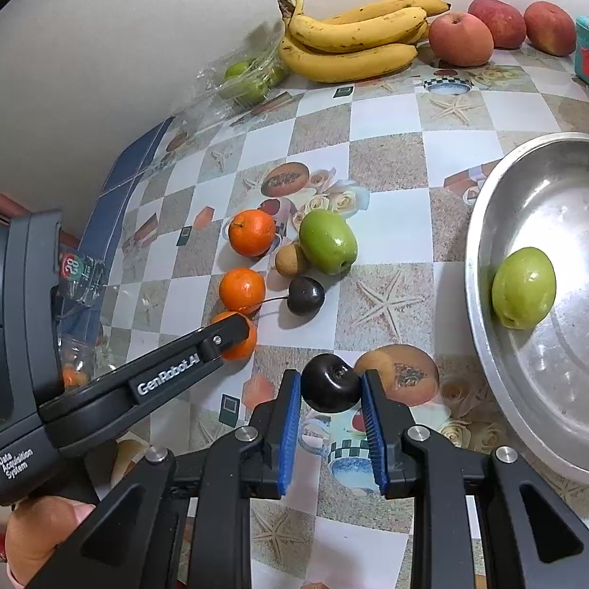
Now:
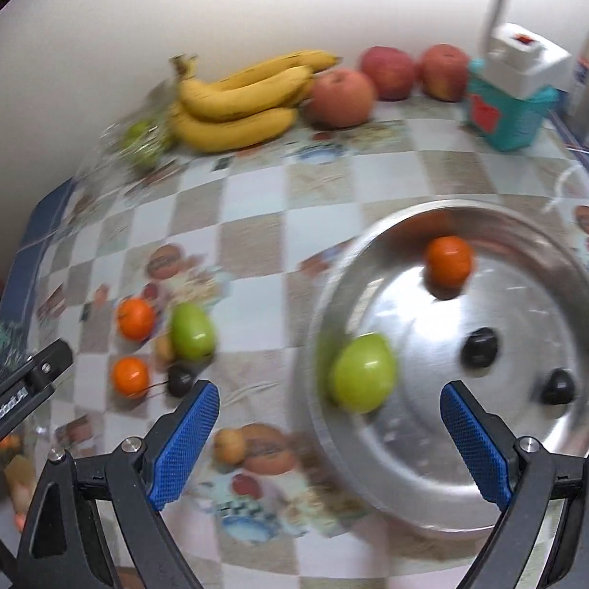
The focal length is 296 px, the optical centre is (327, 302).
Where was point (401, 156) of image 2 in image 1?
[527, 95]
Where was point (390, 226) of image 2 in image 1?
[537, 148]
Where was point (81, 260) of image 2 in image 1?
[179, 188]
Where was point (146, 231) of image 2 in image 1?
[260, 154]
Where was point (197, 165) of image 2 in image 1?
[313, 94]
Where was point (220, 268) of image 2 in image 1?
[354, 182]
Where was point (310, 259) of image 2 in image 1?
[454, 176]
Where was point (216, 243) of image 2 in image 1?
[347, 159]
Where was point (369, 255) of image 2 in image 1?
[520, 172]
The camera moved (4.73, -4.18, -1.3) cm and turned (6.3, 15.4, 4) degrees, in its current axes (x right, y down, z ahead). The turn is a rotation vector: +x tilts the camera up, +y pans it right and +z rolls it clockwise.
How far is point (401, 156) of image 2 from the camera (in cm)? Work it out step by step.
Match in image 1: (527, 95)
Lens distortion: too large to triangulate
Depth by eye ≈ 25.5 cm
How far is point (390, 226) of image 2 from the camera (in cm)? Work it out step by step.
Match in image 1: (537, 148)
Lens distortion: too large to triangulate
Depth by eye ≈ 19.7 cm
